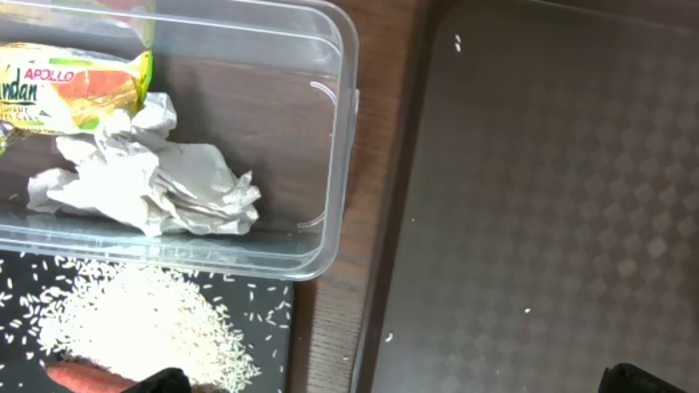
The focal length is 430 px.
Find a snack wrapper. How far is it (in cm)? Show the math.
Pixel: (48, 88)
Opposite edges: (57, 48), (57, 133)
Apparent size = 133 − 48 = 85 px
Physical size ≈ 5.5 cm
Distance from the camera = focal length × physical size / apparent size = 430 × 5.5 / 85 = 27.8 cm
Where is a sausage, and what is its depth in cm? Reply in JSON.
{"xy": [84, 380], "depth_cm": 30.9}
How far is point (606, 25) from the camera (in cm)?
29.1
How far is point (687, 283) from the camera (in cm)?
30.7
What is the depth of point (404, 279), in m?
0.310
